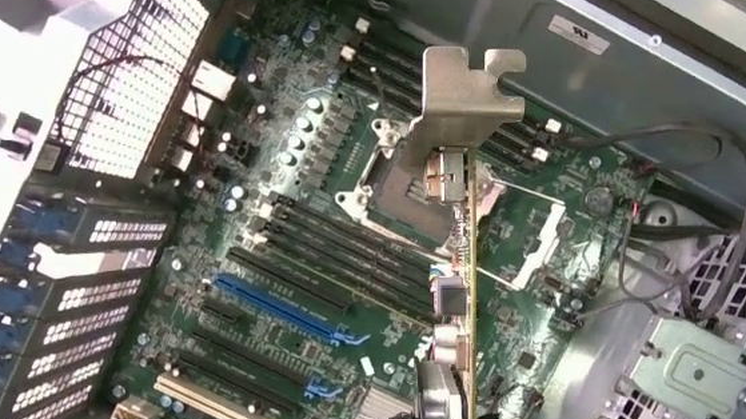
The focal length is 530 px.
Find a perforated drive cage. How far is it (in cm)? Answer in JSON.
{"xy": [134, 60], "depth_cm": 26.7}
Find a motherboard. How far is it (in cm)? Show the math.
Location: (279, 335)
Endpoints: (181, 183), (561, 354)
Size in the image = √((561 − 181)² + (354 − 183)²) = 417 px
Real size ≈ 29.2 cm
Distance = focal length × real size / size in the image = 530 × 29.2 / 417 = 37.1 cm
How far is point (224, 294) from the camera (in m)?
0.367
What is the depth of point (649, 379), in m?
0.299
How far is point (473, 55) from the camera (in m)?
0.345
